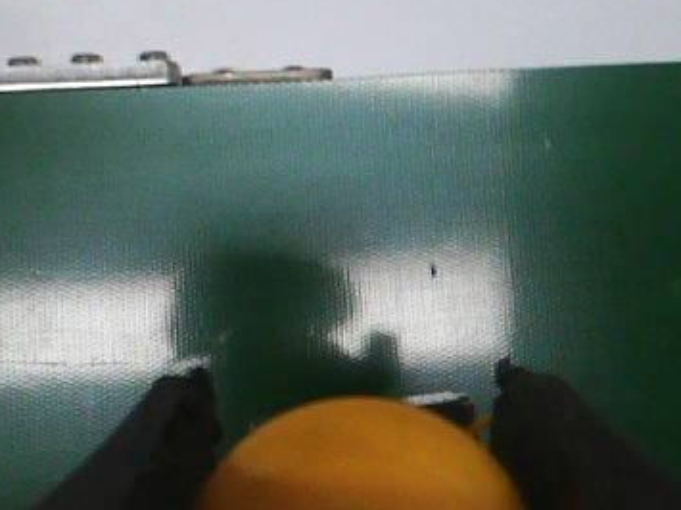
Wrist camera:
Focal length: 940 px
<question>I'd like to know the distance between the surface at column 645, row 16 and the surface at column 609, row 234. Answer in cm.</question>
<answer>10.4</answer>
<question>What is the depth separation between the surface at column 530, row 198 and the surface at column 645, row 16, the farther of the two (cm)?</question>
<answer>7.3</answer>
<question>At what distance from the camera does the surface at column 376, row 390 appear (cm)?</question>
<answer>20.3</answer>
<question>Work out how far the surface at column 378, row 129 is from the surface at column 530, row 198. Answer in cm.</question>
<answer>3.7</answer>
